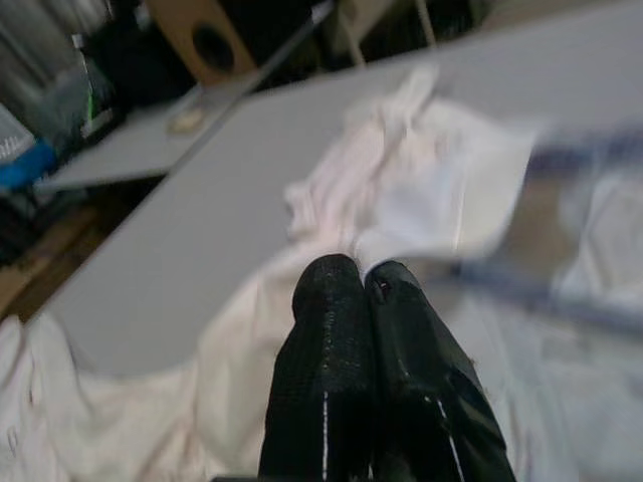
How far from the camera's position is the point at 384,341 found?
0.216 feet

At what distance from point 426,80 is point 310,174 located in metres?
0.17

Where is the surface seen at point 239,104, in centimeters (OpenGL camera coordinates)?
(-16.7, 27.1, -80.7)

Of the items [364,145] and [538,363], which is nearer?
[538,363]

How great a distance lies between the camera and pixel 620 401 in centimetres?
17.6

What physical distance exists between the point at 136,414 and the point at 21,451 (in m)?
0.13

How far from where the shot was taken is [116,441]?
1.019ft

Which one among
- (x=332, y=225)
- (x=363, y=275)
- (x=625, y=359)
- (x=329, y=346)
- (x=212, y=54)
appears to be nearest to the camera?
(x=329, y=346)

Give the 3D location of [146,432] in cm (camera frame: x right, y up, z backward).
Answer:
(-13.2, -14.1, -30.2)

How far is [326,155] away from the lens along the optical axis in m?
0.47

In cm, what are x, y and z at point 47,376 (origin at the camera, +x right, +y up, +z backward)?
(-28.4, -13.7, -41.9)

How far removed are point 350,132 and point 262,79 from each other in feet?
1.64

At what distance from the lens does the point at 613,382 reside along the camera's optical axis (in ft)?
0.60

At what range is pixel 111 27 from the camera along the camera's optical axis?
998mm

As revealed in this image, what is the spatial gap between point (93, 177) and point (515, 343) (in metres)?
0.95

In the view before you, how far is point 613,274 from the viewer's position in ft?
0.71

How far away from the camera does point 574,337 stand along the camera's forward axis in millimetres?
202

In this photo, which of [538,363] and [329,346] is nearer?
[329,346]

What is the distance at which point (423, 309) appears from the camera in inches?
2.81

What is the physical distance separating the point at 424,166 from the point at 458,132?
0.06 meters

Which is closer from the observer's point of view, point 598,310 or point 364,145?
point 598,310

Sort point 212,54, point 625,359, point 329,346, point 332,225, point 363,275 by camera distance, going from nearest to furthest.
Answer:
point 329,346 < point 363,275 < point 625,359 < point 332,225 < point 212,54

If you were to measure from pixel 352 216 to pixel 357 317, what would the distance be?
30.3 centimetres
